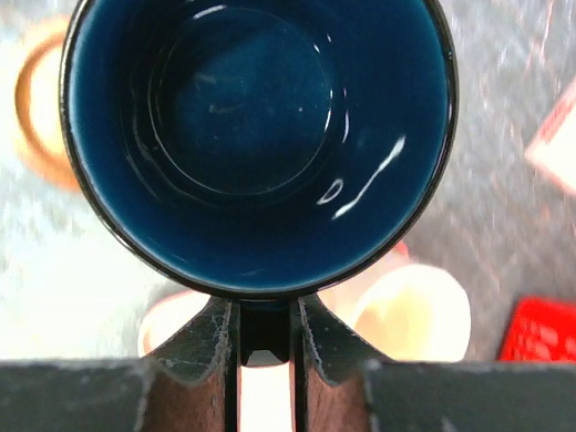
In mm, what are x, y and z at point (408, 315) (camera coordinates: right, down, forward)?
(87, 72, 315)

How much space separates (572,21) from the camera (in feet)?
1.189

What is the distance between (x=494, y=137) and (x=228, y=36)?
287 mm

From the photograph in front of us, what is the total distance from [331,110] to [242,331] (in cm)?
8.7

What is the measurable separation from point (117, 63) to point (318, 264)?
0.073m

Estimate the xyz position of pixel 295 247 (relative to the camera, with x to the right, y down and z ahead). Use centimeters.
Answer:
(0.2, 0.9, 12.8)

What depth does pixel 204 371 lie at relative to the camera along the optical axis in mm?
67

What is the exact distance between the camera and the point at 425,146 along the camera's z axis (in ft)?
0.366

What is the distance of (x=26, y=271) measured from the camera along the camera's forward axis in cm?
28.7

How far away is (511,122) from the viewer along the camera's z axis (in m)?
0.366

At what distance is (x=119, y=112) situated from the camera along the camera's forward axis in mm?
120

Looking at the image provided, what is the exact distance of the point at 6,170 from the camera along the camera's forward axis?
273 mm

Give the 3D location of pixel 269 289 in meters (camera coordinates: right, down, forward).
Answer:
(-0.005, 0.018, 0.108)

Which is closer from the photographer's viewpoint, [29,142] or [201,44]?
[201,44]

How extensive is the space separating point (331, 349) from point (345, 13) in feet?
0.297

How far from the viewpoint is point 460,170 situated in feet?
1.190

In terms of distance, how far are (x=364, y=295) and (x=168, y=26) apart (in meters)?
0.190

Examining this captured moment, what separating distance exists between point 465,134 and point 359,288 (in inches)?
6.67

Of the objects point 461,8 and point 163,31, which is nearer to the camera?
point 163,31

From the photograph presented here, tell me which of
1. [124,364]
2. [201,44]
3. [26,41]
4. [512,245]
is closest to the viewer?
[124,364]

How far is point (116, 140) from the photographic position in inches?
4.55

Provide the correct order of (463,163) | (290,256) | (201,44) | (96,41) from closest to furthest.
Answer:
(96,41), (290,256), (201,44), (463,163)

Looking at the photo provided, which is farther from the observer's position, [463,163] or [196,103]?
[463,163]
